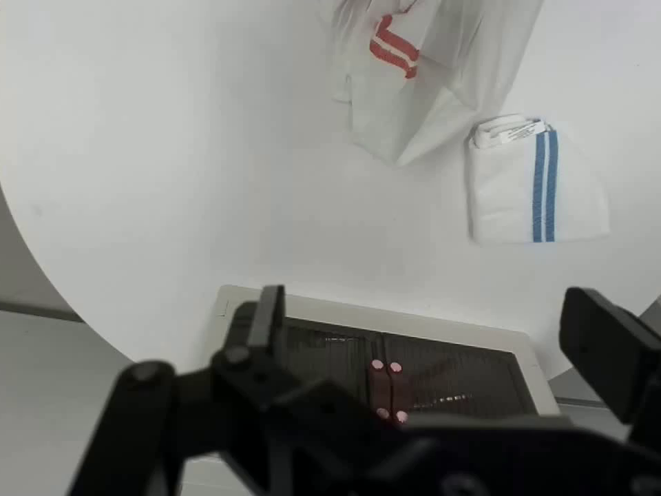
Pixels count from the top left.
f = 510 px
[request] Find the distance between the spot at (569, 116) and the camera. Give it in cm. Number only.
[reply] 58
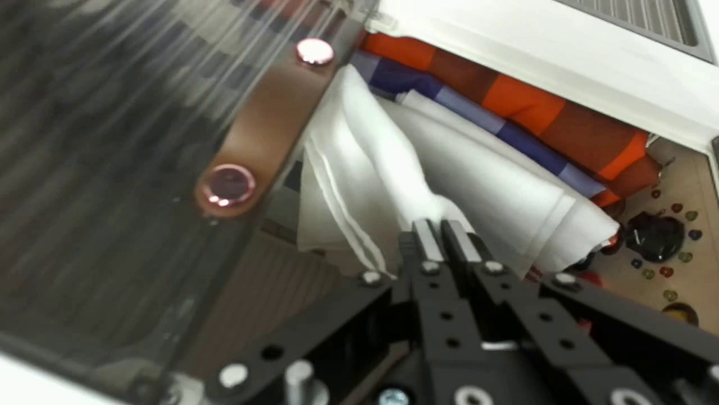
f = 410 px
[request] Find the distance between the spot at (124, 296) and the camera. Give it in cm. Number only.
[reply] 12
